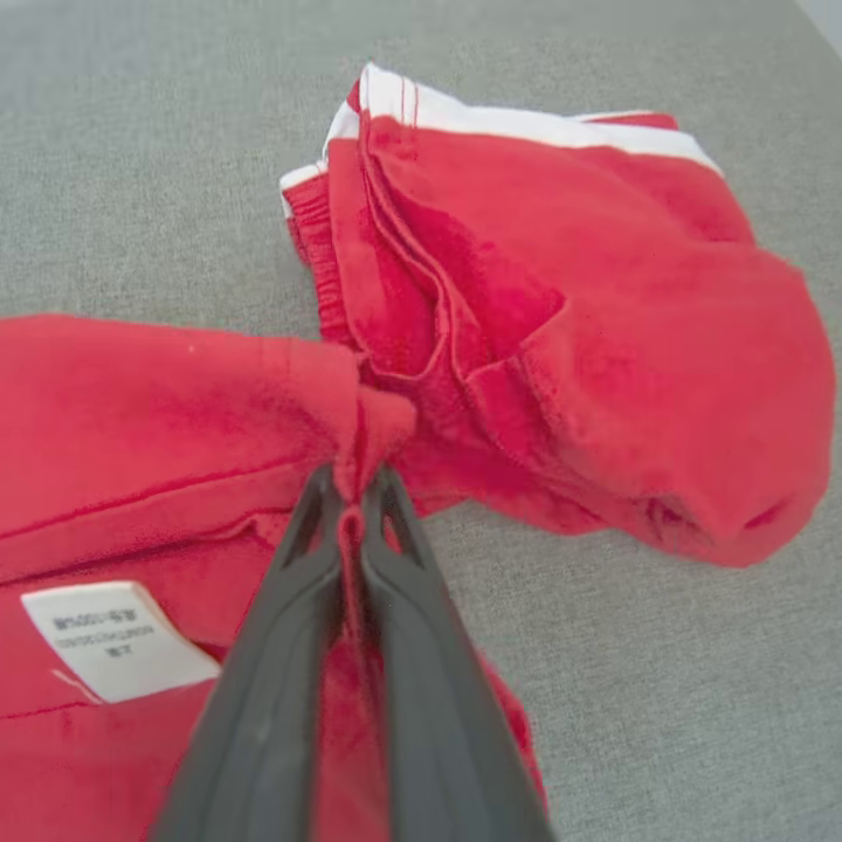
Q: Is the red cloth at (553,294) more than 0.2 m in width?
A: nope
